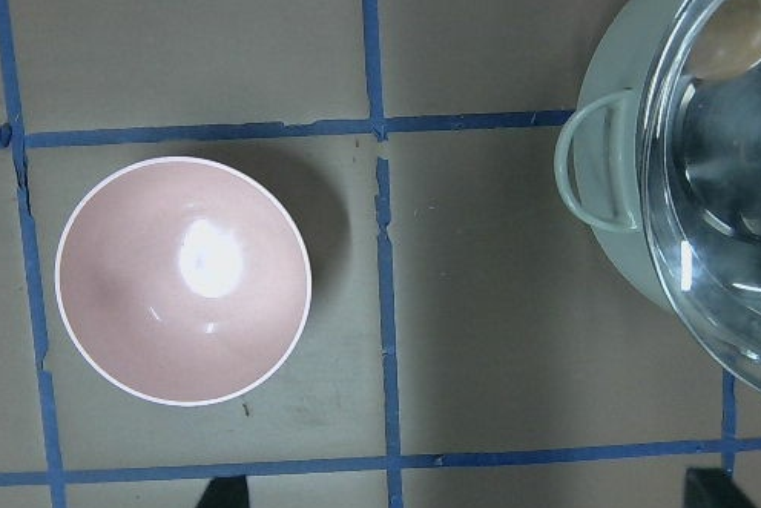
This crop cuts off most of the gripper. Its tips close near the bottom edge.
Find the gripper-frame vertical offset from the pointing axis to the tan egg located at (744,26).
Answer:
0.145 metres up
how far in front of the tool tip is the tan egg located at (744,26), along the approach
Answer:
0.247 metres
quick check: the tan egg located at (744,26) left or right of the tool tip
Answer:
Right
